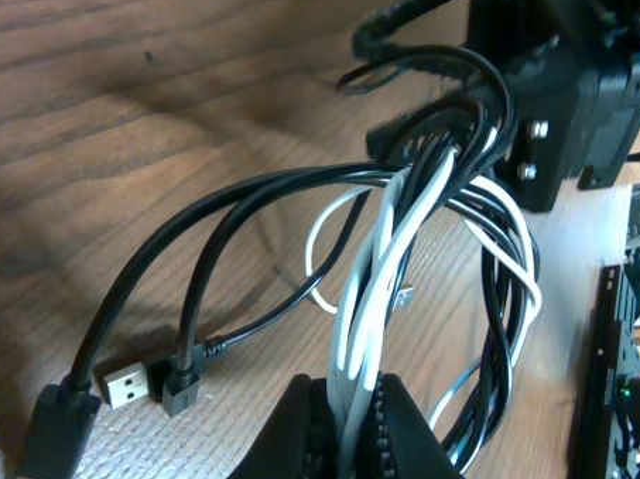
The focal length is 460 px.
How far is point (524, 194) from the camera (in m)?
0.184
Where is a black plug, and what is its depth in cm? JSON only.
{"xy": [67, 407], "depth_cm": 13.1}
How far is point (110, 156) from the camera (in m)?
0.171
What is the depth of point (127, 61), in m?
0.183
